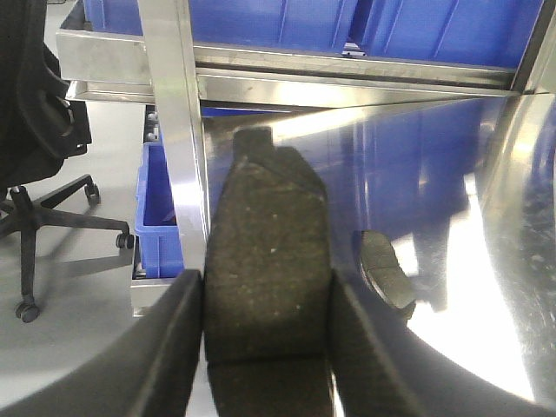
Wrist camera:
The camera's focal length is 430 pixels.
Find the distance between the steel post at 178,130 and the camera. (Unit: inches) approximately 26.1 inches
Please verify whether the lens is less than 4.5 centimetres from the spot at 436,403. nope
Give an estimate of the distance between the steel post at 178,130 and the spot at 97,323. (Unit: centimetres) approximately 82.3 centimetres
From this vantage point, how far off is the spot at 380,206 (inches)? approximately 19.7 inches
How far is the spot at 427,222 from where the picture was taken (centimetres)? approximately 47.9 centimetres
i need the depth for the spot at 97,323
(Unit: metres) approximately 1.236 metres
